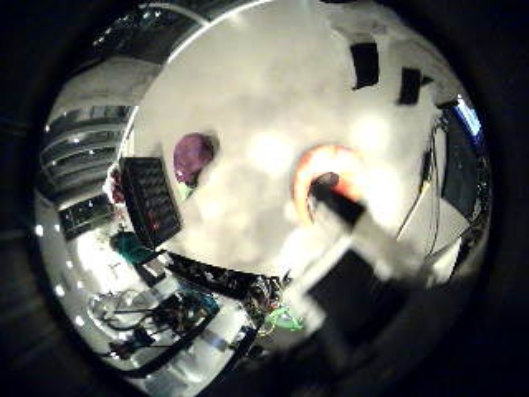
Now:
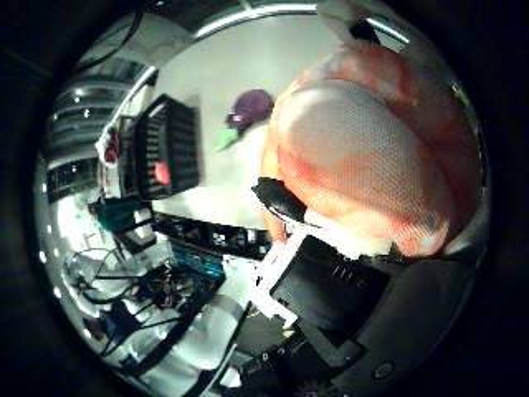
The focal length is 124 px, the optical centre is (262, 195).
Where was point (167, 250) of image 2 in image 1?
[175, 284]
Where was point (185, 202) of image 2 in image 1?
[179, 244]
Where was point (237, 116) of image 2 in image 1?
[178, 171]
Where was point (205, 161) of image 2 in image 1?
[179, 209]
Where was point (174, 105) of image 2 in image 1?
[138, 164]
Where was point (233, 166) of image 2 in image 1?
[200, 214]
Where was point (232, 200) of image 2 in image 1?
[208, 245]
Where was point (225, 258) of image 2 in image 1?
[214, 296]
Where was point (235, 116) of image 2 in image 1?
[177, 171]
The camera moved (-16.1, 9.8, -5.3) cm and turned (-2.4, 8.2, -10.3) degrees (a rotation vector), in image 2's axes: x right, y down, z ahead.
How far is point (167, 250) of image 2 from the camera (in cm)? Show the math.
Same point in image 1: (175, 284)
Lens distortion: too large to triangulate
Depth ≈ 49.7 cm
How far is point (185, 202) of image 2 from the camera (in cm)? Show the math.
Same point in image 1: (179, 244)
Lens distortion: too large to triangulate
Depth ≈ 48.8 cm
